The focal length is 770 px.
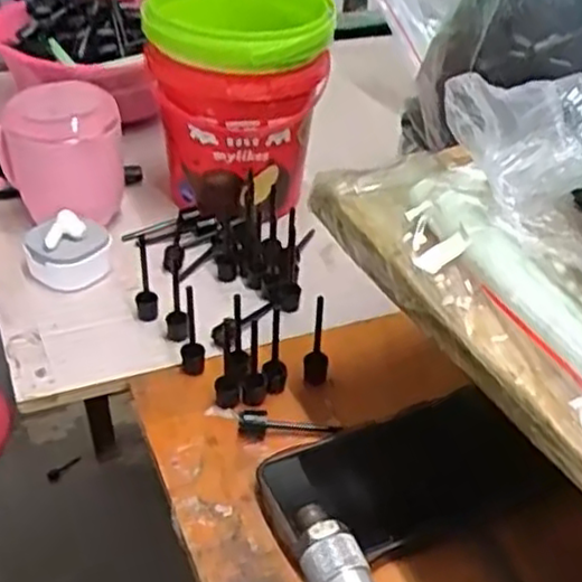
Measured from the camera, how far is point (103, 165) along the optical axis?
0.558 meters

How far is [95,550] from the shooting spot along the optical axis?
1163 mm

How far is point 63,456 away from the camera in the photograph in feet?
4.265

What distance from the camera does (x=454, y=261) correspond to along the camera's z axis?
1.117 feet

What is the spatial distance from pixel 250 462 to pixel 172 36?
0.291 m

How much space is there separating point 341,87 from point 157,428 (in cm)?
56.4

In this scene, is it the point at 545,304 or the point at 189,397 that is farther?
the point at 189,397

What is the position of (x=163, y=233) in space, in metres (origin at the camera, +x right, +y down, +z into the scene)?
(-0.096, -0.043, 0.587)

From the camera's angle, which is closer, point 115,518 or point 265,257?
point 265,257

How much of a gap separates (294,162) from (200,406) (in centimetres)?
22.3

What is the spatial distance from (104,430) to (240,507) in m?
0.886

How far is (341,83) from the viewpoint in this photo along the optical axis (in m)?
0.891

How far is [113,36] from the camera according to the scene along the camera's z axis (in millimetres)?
681

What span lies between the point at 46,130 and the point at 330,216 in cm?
24.6

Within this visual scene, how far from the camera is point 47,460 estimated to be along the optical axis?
4.250 feet

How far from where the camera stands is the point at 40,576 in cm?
112.1

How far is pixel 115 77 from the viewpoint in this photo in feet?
2.165

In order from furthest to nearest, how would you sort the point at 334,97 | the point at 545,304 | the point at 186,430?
the point at 334,97, the point at 186,430, the point at 545,304

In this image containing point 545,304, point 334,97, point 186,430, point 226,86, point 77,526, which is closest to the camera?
point 545,304

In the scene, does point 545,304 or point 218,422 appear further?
point 218,422

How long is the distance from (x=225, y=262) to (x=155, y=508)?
2.533 feet

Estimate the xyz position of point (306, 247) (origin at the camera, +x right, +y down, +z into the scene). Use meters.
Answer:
(0.012, -0.033, 0.592)

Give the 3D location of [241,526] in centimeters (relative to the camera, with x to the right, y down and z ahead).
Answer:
(-2.6, 12.1, 38.8)
